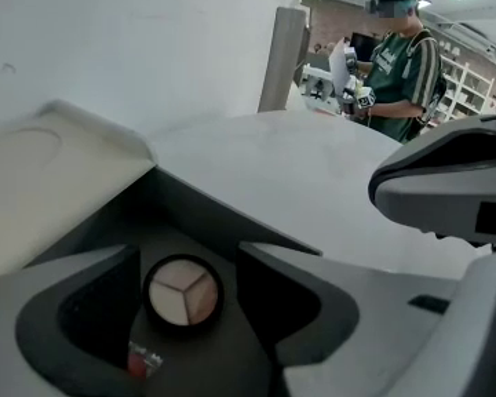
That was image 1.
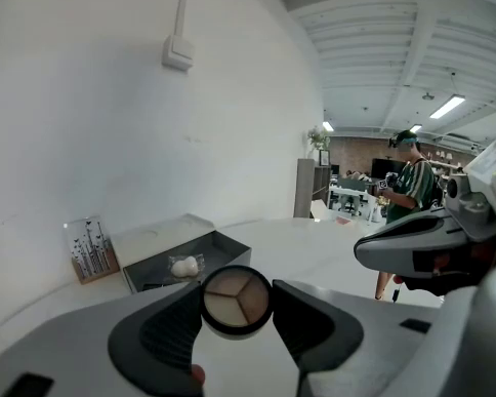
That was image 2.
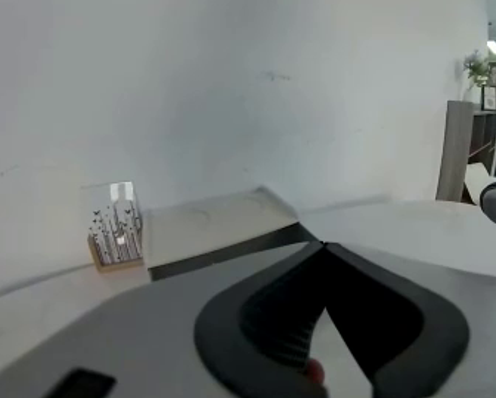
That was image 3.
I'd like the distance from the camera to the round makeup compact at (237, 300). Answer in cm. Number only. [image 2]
9
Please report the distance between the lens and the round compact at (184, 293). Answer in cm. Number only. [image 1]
12
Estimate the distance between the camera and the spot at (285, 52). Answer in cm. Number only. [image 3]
39
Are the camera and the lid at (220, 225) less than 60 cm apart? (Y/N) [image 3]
Y
